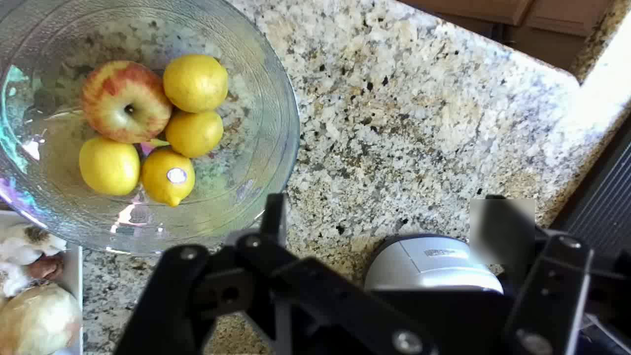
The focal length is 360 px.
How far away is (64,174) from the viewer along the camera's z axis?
1.394 feet

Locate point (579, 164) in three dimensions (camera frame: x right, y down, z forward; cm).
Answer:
(46.2, -2.4, 63.8)

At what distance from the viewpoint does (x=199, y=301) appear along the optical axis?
10.3cm

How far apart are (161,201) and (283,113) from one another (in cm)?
17.1

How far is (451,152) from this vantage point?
562 millimetres

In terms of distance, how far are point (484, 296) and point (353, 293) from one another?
37mm

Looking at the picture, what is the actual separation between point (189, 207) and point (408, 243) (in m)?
0.343

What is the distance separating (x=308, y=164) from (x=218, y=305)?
40.7 centimetres

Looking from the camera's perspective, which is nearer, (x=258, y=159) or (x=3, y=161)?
(x=3, y=161)

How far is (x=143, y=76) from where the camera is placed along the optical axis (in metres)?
0.357

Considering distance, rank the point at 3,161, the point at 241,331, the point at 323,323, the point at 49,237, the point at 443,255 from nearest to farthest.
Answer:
1. the point at 323,323
2. the point at 3,161
3. the point at 49,237
4. the point at 443,255
5. the point at 241,331

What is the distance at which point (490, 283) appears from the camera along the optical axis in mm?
548

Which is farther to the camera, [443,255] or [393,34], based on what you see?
[443,255]

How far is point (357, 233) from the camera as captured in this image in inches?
23.67

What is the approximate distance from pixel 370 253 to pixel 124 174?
0.406 meters

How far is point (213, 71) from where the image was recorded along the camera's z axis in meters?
0.363

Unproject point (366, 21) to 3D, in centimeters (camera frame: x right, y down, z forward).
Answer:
(5.8, -19.1, 43.8)

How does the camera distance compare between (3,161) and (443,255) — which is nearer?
(3,161)

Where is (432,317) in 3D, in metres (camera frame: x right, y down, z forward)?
(0.027, 0.033, 0.087)

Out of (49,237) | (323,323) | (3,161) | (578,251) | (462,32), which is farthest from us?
(462,32)

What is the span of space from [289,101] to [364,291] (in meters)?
0.309

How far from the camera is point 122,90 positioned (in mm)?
343

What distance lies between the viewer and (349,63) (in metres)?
0.460
